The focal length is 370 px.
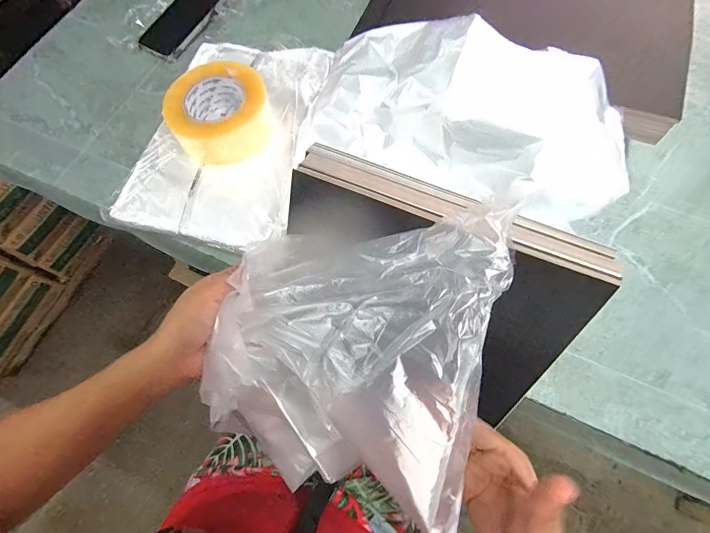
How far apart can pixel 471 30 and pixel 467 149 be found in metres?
0.121

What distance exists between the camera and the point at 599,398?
1.292 ft

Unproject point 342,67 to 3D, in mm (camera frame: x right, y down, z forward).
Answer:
(-17, -264, 491)

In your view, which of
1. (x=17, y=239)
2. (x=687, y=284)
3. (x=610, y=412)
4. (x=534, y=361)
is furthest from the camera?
(x=17, y=239)

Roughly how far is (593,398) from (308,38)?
26.90 inches

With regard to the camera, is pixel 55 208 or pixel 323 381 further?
pixel 55 208

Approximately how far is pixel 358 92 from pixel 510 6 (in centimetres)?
37.9

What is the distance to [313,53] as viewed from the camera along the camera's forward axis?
1.821 feet

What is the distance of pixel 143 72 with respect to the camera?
0.601m

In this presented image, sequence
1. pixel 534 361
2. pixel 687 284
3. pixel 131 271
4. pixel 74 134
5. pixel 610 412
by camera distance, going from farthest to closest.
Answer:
1. pixel 131 271
2. pixel 74 134
3. pixel 687 284
4. pixel 610 412
5. pixel 534 361

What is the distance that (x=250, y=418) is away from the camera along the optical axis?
0.322m

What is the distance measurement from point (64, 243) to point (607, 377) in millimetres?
1536

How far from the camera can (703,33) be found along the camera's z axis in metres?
0.585

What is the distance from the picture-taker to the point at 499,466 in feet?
0.906

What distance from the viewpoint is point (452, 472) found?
0.238 metres

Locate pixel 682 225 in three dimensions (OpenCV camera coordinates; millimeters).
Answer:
(396, -49, 466)

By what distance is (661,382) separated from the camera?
39.6 centimetres

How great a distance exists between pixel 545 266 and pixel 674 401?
0.207 metres

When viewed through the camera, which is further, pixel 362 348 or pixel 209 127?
pixel 209 127

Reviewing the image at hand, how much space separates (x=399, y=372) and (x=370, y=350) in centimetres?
2.4

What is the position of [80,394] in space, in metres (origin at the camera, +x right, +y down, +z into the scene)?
(-0.234, 0.109, 0.308)

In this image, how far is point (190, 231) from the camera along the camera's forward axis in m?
0.459

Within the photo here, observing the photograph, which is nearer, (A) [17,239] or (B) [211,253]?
(B) [211,253]
